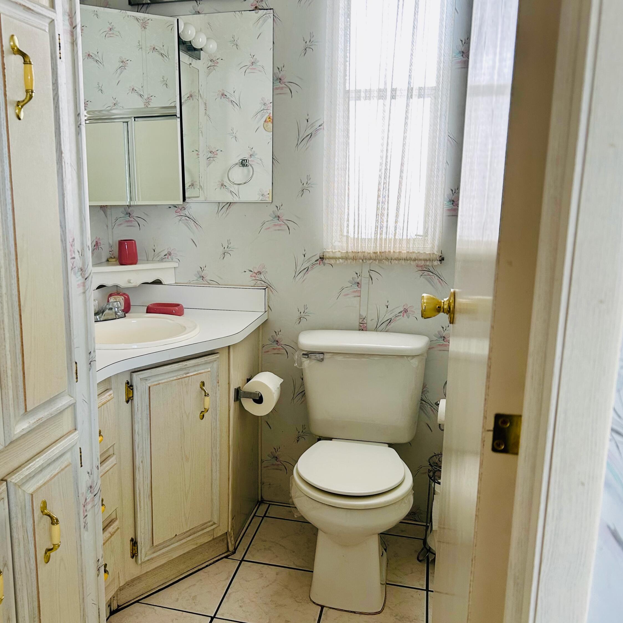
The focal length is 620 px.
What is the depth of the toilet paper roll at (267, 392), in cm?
211.8
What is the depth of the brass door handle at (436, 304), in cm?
118.3
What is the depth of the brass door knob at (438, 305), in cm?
118.3
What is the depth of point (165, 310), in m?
2.362
